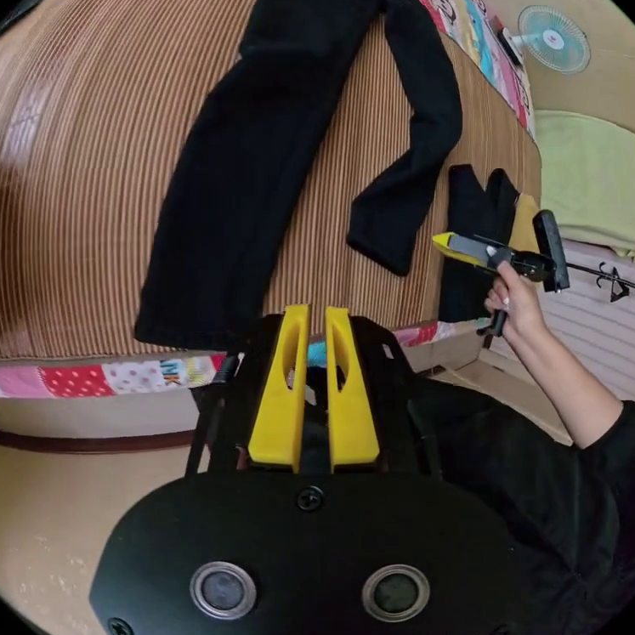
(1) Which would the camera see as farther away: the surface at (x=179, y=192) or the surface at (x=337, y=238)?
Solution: the surface at (x=337, y=238)
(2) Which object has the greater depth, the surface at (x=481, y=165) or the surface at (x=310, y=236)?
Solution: the surface at (x=481, y=165)
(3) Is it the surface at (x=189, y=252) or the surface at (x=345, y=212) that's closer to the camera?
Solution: the surface at (x=189, y=252)
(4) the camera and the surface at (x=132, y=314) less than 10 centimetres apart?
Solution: no
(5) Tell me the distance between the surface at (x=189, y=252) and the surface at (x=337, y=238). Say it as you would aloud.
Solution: twenty-two centimetres
